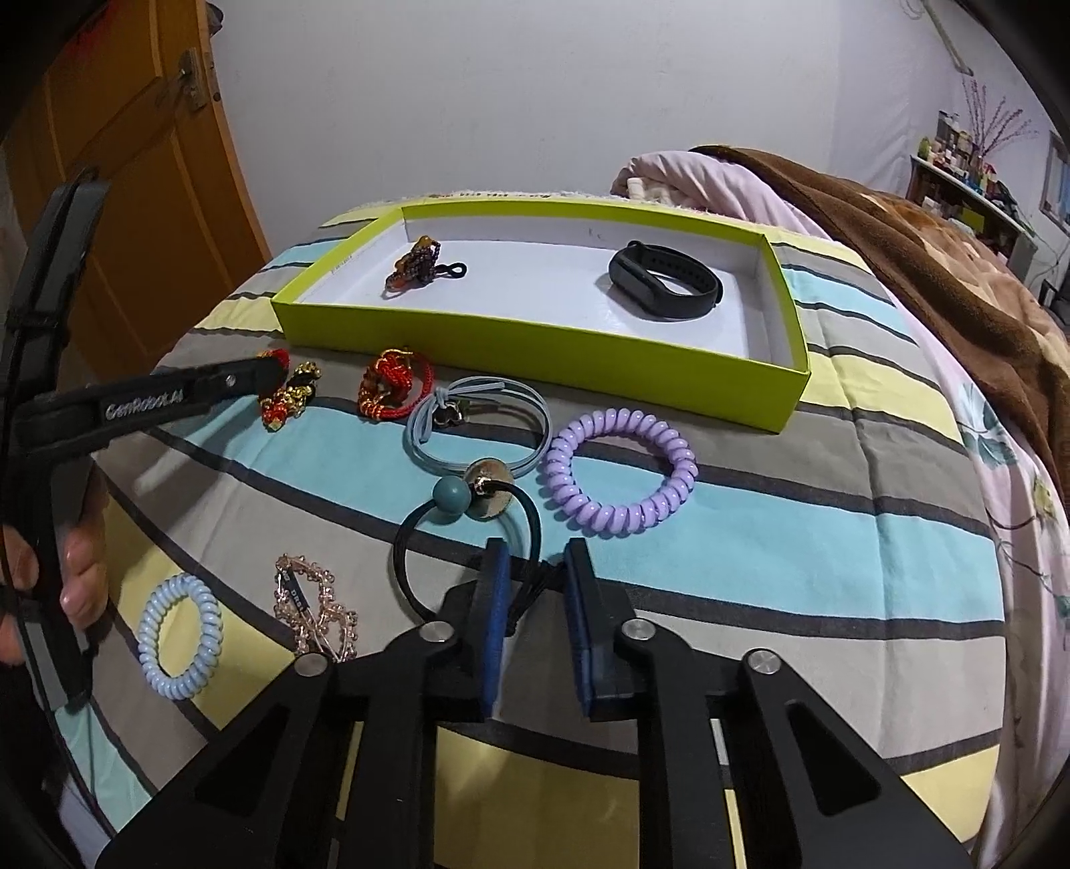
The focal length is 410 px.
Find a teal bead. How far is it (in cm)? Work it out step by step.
Location: (451, 493)
Endpoints: (434, 486), (470, 504)
Span in pixels = √((470 − 434)² + (504 − 486)²) = 40 px
Physical span ≈ 1.3 cm
Depth = focal length × physical span / span in pixels = 410 × 1.3 / 40 = 13.3 cm
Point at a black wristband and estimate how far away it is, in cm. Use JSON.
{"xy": [633, 263], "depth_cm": 20.2}
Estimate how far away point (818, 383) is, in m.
0.165
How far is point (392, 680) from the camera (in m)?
0.062
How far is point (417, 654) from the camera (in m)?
0.070
